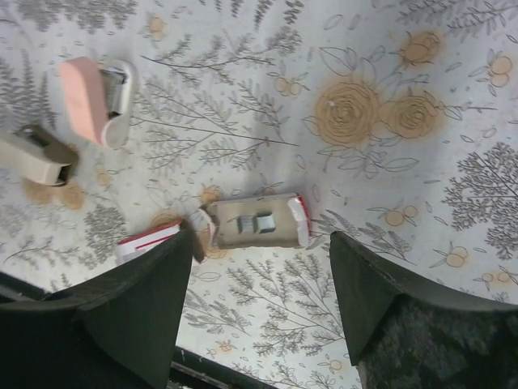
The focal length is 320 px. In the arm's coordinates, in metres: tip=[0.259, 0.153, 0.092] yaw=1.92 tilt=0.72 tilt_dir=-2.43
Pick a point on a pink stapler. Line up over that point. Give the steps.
Pink stapler: at (99, 96)
Going straight down, the gripper lands at: (294, 202)
Offset right in the picture ≈ -0.133 m
Offset up in the picture ≈ 0.073 m
Picture right, in the arm's axes = (cos(yaw), sin(yaw)) = (cos(1.92), sin(1.92)) = (-0.342, 0.940)
Picture up, in the arm's axes = (-sin(yaw), cos(yaw)) = (-0.940, -0.342)
Move = offset right × picture right + offset up × picture up = -0.133 × (-0.342, 0.940) + 0.073 × (-0.940, -0.342) = (-0.023, -0.150) m
Target = tip + move = (0.259, 0.153) + (-0.023, -0.150) = (0.236, 0.003) m
Distance to move = √((-0.023)² + (-0.150)²) = 0.152 m
Already lined up (within 0.02 m)? 0.152 ≥ 0.02, so no
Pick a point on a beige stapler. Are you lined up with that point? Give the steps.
Beige stapler: at (31, 151)
Going straight down, the gripper lands at: (294, 202)
Offset right in the picture ≈ -0.210 m
Offset up in the picture ≈ 0.034 m
Picture right, in the arm's axes = (cos(yaw), sin(yaw)) = (cos(1.92), sin(1.92)) = (-0.342, 0.940)
Picture up, in the arm's axes = (-sin(yaw), cos(yaw)) = (-0.940, -0.342)
Move = offset right × picture right + offset up × picture up = -0.210 × (-0.342, 0.940) + 0.034 × (-0.940, -0.342) = (0.040, -0.209) m
Target = tip + move = (0.259, 0.153) + (0.040, -0.209) = (0.299, -0.056) m
Distance to move = √(0.040² + (-0.209)²) = 0.213 m
Lined up (within 0.02 m)? 0.213 ≥ 0.02, so no
